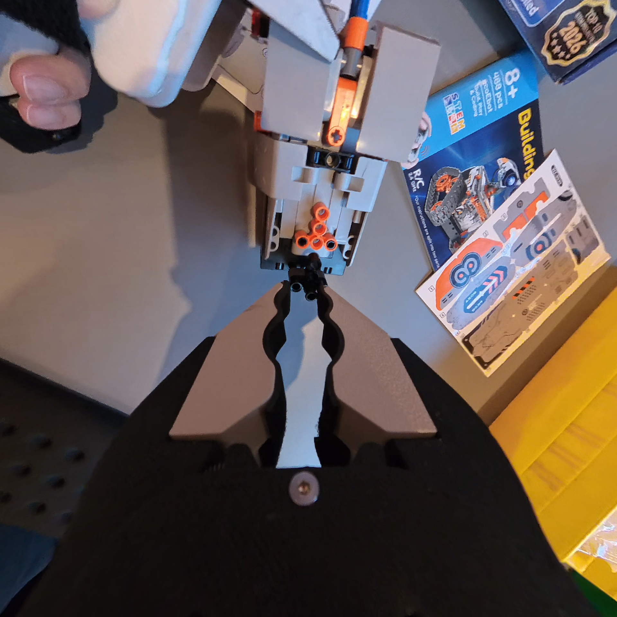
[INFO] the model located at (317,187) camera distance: 0.13 m.
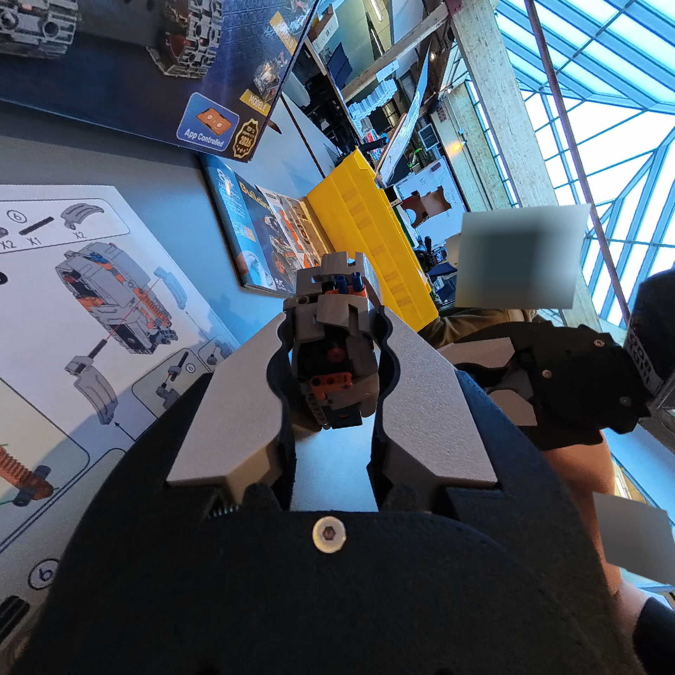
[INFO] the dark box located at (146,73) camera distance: 0.13 m.
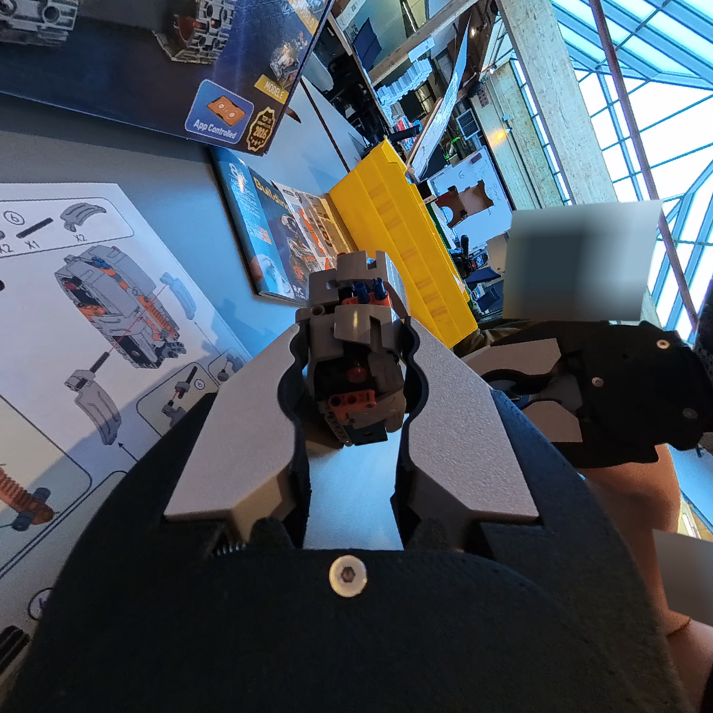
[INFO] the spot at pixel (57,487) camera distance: 0.09 m.
